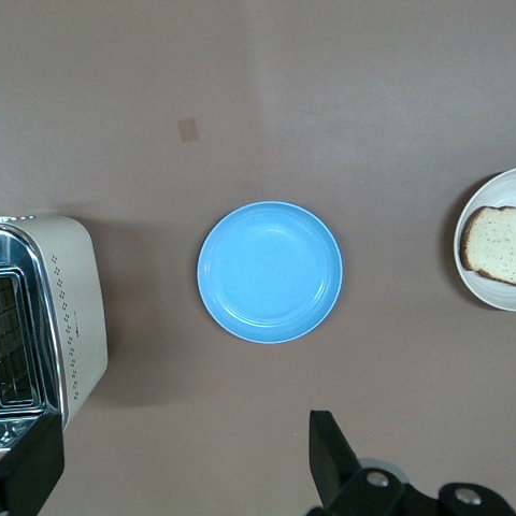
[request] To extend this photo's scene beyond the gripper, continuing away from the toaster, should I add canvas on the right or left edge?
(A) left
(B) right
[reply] B
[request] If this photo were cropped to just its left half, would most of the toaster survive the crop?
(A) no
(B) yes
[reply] B
